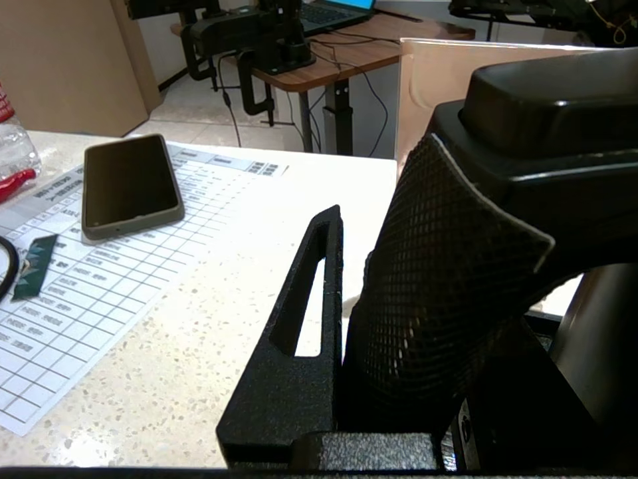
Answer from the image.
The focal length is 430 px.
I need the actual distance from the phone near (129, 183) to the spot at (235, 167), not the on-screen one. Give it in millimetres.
97 mm
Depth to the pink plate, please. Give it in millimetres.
no pink plate in view
